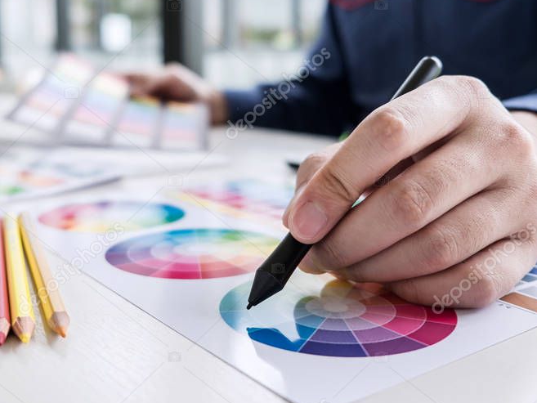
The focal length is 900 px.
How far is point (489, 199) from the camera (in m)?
0.349
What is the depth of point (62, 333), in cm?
31.8
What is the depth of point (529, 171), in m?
0.357
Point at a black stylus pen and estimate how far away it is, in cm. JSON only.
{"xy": [296, 249], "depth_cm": 34.1}
